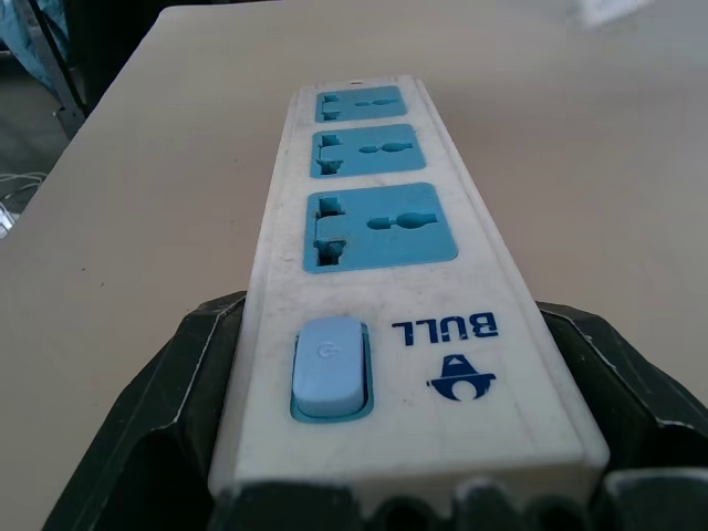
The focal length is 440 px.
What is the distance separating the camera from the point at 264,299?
0.275 feet

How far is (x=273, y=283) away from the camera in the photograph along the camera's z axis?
0.286 ft

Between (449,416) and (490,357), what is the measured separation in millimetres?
12

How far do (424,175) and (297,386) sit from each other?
0.072m

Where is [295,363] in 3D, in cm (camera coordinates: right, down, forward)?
(-0.8, 1.5, 6.7)

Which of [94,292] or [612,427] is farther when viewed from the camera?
[94,292]

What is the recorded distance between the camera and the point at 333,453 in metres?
0.061

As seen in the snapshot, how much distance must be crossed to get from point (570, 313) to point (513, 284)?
0.036ft

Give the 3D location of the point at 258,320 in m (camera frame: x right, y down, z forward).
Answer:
(-0.016, 0.010, 0.079)

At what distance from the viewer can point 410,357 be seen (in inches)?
2.77

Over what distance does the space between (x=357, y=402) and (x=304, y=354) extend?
0.011 m

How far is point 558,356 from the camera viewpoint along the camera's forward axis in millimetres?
69

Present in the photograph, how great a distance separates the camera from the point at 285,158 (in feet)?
0.432

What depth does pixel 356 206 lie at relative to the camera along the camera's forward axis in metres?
0.108

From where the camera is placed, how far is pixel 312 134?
0.142m

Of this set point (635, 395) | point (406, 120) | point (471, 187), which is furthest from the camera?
point (406, 120)

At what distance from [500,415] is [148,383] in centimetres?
5.2

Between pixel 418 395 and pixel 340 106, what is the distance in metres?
0.122

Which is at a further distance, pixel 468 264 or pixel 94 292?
pixel 94 292

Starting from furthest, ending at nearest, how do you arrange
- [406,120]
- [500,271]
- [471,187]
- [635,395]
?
[406,120], [471,187], [500,271], [635,395]

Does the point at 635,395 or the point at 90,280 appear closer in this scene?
the point at 635,395

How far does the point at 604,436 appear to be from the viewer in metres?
0.064

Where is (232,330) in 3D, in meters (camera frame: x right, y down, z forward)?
(-0.021, 0.012, 0.080)
